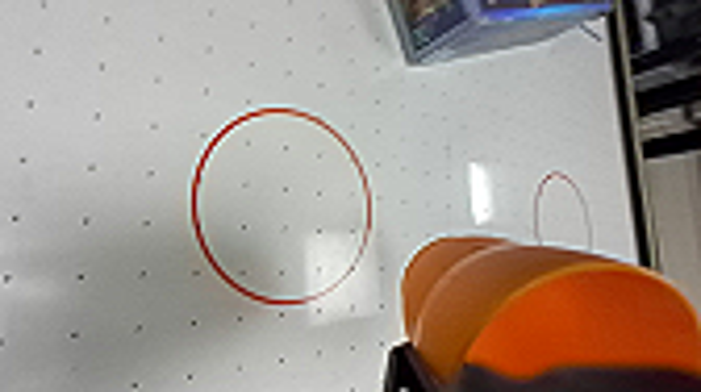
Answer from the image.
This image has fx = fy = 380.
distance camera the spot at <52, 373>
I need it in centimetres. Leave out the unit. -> 16.2
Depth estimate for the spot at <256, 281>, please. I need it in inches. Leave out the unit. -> 8.6
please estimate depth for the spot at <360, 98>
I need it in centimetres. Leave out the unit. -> 28.4
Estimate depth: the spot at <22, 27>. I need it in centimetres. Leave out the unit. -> 17.3
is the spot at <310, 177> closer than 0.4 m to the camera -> yep
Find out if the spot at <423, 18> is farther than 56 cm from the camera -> nope
